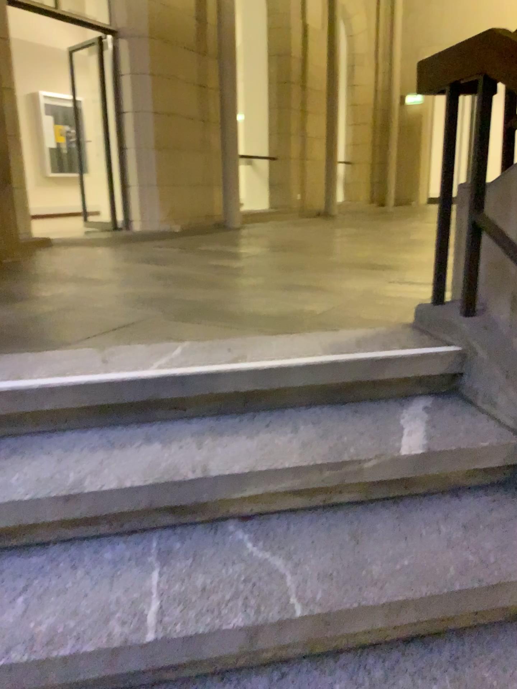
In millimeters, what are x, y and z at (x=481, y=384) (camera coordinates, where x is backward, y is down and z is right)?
(-1736, 144, 675)

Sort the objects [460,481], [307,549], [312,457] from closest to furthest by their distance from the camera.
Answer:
[307,549] → [312,457] → [460,481]

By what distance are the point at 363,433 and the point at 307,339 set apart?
453 millimetres

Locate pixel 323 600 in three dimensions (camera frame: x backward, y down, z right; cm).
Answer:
(-118, 54, 13)

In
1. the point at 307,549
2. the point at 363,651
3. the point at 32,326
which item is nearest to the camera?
the point at 363,651

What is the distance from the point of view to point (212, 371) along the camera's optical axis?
1684 mm

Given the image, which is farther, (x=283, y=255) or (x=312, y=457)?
(x=283, y=255)

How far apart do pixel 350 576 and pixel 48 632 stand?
62 cm

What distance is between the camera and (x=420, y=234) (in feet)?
15.8

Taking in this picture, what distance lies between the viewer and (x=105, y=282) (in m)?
3.09

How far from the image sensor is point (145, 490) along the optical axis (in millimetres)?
1354

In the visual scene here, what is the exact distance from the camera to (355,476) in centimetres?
149

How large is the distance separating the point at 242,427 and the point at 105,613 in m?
0.62

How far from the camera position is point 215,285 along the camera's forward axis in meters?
2.96

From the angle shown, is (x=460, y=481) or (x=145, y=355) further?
(x=145, y=355)

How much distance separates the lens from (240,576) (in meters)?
1.26

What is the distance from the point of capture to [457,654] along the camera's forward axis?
1241mm

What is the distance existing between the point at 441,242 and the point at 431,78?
596mm

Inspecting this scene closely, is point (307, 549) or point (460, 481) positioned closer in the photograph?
point (307, 549)

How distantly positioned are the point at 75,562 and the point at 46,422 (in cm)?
45

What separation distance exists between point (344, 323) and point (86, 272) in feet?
6.22

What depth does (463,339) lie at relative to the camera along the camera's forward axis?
184 centimetres

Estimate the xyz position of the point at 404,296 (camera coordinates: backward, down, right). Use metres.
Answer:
(-2.64, -0.19, 0.67)
